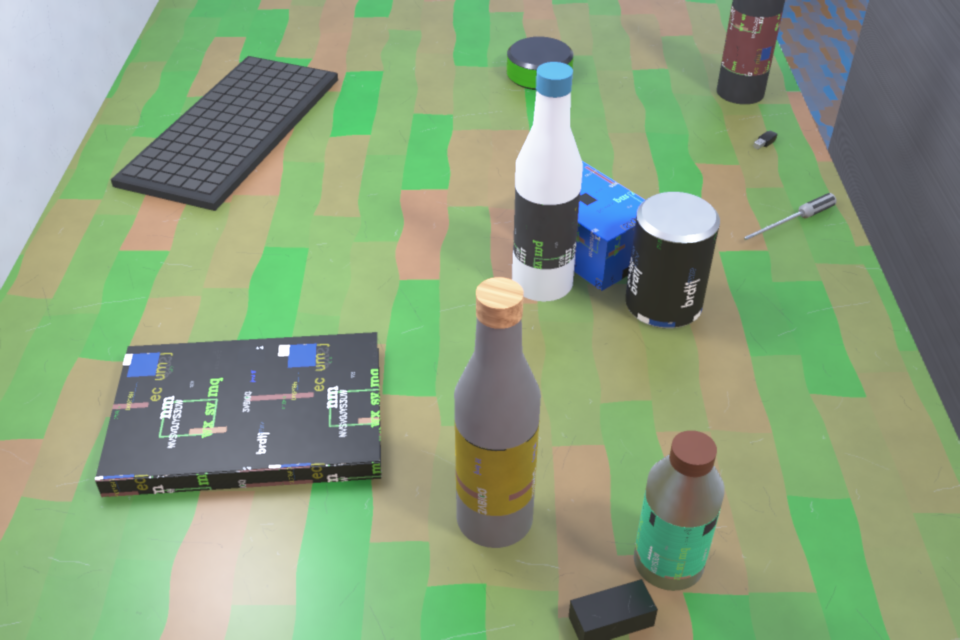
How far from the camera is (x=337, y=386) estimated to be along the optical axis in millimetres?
863

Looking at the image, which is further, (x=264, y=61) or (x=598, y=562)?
(x=264, y=61)

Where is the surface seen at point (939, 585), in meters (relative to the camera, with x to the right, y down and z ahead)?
(0.340, 0.196, 0.744)

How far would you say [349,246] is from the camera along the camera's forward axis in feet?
3.41

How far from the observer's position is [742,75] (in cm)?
122.8

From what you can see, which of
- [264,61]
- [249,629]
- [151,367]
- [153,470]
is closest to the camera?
[249,629]

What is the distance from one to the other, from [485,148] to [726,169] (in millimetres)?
277

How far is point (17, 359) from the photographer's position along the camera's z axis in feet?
3.00

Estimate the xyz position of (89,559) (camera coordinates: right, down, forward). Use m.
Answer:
(-0.294, 0.180, 0.758)

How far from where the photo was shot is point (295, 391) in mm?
859

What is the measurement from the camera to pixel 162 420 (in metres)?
0.83

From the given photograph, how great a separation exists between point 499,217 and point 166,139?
0.40m

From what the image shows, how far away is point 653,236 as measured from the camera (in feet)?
2.90

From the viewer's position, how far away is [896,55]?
1.57 metres

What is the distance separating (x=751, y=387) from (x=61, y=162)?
785 mm

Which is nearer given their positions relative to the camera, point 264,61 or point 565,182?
point 565,182

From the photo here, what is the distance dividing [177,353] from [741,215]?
0.60 metres
